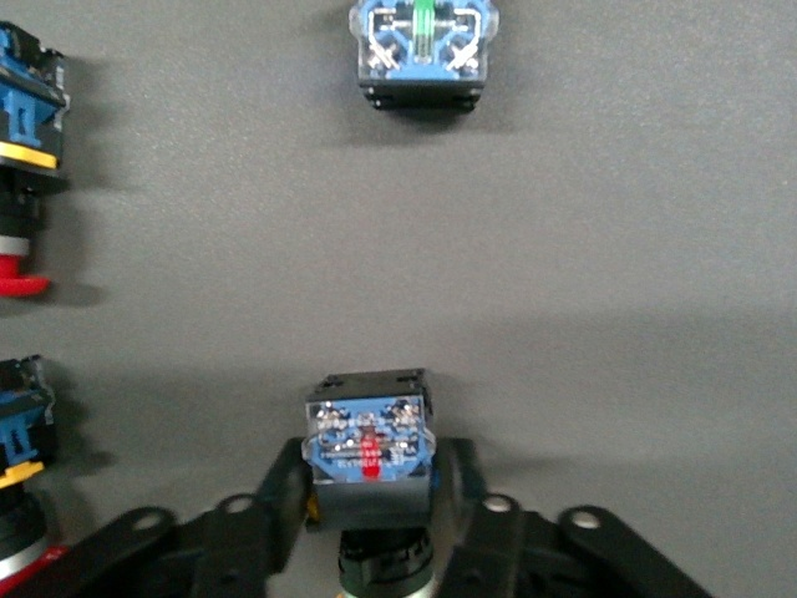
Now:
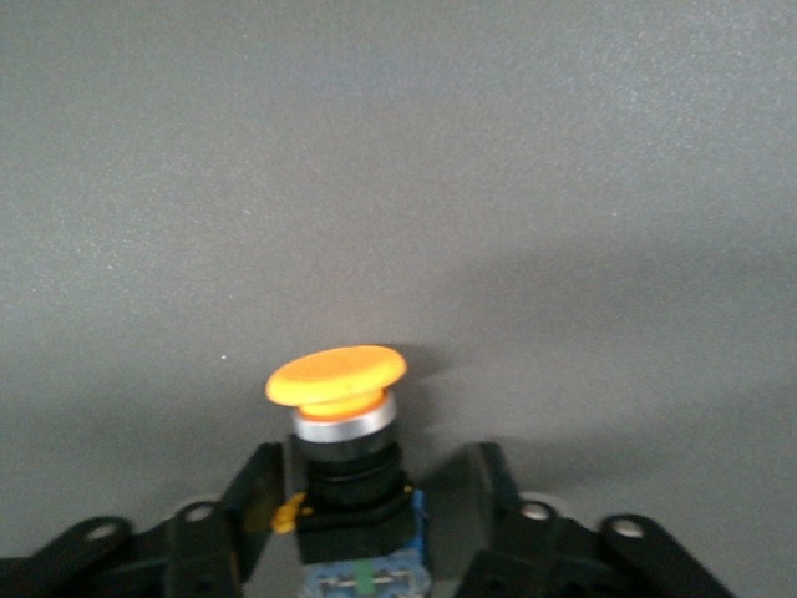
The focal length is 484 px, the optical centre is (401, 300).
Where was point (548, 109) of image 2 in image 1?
out of view
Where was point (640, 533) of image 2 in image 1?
on the gripper
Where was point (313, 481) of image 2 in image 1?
moved
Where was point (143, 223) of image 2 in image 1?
out of view
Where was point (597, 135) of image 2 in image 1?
out of view
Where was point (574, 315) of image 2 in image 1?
out of view
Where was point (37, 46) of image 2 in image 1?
out of view
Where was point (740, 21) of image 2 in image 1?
out of view
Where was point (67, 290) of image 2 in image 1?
out of view
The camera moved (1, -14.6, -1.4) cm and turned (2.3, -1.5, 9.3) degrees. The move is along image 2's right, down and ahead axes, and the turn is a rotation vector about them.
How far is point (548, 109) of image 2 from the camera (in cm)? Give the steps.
In image 1: out of view, so can't triangulate
Depth by eye ≈ 14.5 cm
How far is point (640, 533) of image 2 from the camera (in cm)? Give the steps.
In image 1: it moves with the camera, so can't triangulate
Depth by eye ≈ 10.0 cm
